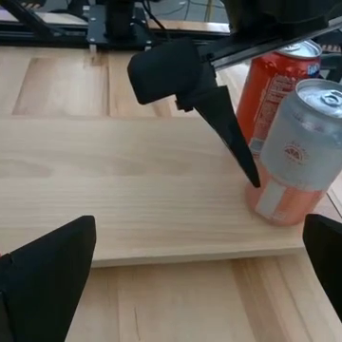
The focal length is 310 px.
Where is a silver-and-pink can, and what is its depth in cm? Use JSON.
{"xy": [302, 151], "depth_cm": 23.1}
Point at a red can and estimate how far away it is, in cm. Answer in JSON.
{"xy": [267, 81], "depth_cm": 29.4}
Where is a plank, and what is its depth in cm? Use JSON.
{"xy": [91, 180], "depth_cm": 31.1}
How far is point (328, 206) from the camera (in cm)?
32.1
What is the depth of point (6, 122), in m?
0.355
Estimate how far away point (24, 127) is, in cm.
35.3
